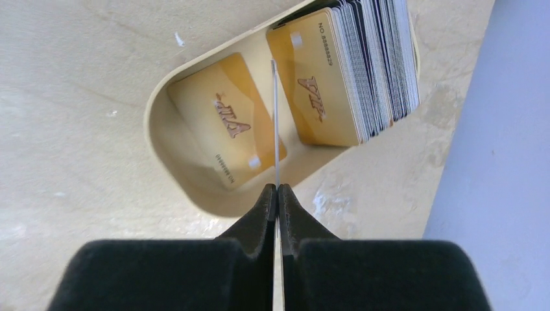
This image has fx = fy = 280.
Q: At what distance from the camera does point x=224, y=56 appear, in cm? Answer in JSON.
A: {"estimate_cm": 19.3}
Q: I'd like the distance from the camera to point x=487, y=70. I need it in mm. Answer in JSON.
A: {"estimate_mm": 296}
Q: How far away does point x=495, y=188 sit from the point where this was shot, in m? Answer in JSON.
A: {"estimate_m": 0.283}
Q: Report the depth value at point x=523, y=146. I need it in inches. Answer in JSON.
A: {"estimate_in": 10.4}
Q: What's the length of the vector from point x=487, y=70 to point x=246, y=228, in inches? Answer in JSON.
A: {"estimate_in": 13.1}
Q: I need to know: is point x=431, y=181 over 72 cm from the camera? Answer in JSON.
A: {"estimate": false}
